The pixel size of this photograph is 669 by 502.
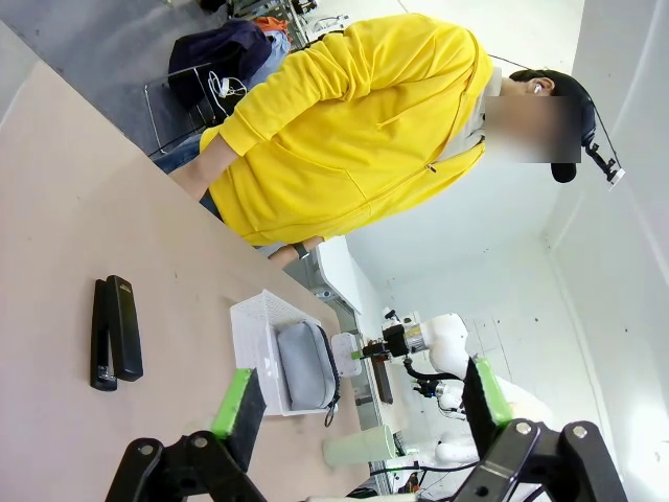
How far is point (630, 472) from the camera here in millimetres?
2169

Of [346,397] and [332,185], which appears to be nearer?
[332,185]

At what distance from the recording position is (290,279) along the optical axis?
0.991 meters

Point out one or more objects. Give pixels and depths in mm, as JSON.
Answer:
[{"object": "stapler", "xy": [113, 333], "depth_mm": 323}]

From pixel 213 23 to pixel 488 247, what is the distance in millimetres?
3536

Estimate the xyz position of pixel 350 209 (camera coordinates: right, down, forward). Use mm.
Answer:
(34, -103, 834)

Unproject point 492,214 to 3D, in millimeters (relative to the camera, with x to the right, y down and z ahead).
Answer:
(1389, -366, 3150)

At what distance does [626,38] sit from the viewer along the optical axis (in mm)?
1656

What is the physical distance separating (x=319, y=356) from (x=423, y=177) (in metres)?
0.458

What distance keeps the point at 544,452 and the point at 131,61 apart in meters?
2.406

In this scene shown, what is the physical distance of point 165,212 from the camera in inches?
21.26

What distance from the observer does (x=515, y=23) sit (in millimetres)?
2144

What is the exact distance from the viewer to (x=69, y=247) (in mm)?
338

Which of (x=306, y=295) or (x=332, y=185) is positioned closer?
(x=332, y=185)

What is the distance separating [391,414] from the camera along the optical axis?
6.656 ft

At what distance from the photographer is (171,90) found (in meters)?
2.191

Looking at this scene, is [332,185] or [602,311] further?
[602,311]

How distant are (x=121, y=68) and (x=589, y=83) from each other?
317.0cm
